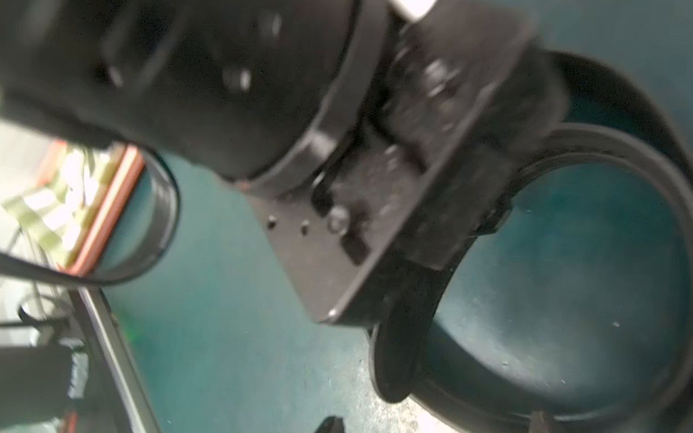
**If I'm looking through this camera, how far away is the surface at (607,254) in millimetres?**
152

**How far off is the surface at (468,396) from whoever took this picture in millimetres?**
176

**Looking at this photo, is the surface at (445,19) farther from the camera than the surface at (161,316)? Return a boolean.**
False

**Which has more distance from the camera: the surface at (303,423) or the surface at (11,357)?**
surface at (11,357)

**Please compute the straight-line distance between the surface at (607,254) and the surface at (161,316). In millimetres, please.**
352

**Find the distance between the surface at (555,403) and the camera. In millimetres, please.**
151

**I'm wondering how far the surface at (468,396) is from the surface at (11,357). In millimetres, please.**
370

